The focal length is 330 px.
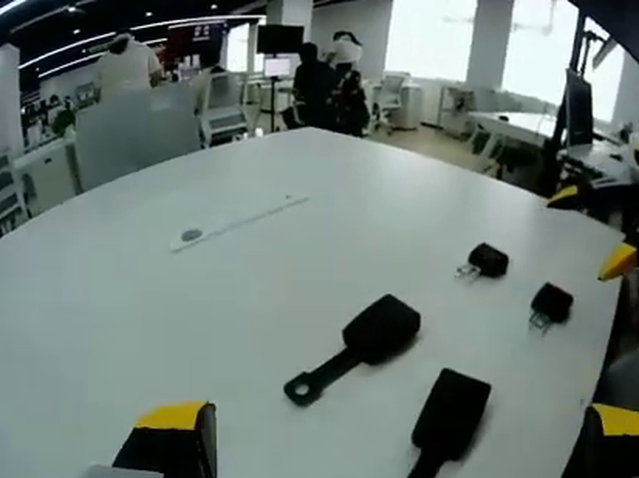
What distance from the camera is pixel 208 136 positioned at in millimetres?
2484

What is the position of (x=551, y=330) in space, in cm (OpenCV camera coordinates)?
(27.0, 11.0, 30.6)

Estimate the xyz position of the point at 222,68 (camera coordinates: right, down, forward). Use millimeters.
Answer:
(-945, -1484, 2561)

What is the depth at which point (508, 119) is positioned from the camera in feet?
5.774

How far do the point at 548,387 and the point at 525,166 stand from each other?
236.0 centimetres

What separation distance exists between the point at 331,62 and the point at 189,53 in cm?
151.9

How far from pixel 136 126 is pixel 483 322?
3.765ft

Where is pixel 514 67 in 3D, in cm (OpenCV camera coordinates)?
(241.1, -234.4, 332.3)

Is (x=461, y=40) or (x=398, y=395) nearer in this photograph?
(x=398, y=395)

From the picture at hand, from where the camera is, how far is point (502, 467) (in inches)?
7.37

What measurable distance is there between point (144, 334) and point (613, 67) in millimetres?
4438

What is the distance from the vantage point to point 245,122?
106.36 inches

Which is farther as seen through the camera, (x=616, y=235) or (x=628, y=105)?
(x=628, y=105)

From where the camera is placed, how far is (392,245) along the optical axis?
1.595ft

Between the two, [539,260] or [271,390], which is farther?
[539,260]

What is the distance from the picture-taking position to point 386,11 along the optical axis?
456.8 centimetres

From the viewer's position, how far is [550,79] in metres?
2.991

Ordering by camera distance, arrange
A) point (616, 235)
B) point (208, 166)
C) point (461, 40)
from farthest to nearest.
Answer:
point (461, 40)
point (208, 166)
point (616, 235)

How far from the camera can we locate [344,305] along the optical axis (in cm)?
37.9

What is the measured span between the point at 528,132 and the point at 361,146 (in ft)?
4.109

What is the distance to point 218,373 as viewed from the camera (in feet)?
0.990

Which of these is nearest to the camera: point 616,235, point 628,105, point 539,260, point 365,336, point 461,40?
point 365,336

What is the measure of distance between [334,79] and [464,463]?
3.078m
